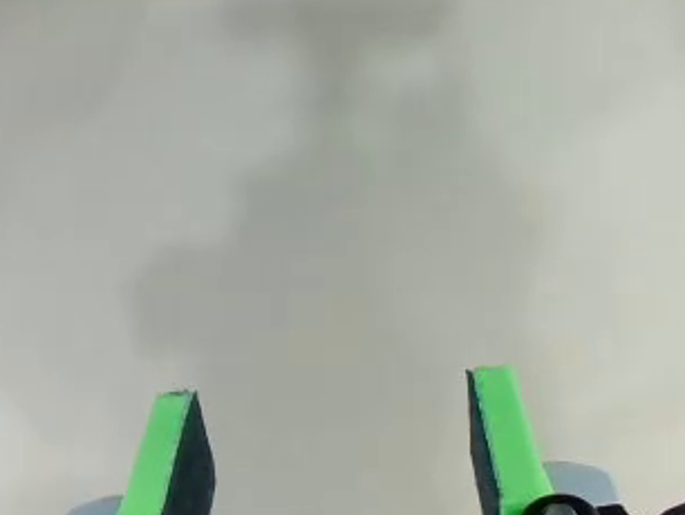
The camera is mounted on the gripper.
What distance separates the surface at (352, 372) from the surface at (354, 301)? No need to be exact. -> 1 in
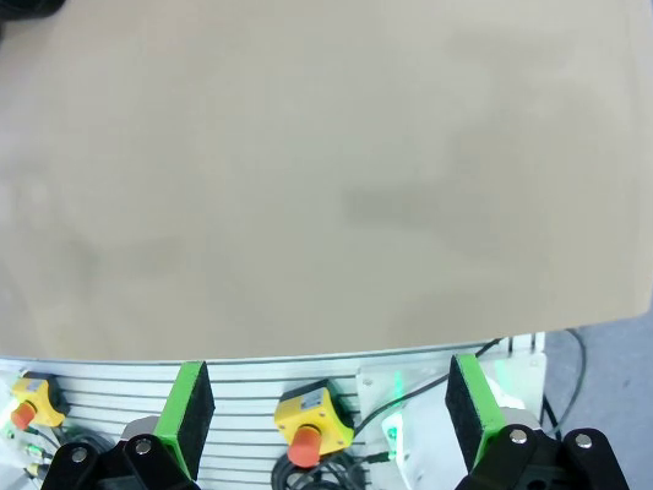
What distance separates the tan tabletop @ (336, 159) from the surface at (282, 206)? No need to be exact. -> 2 in
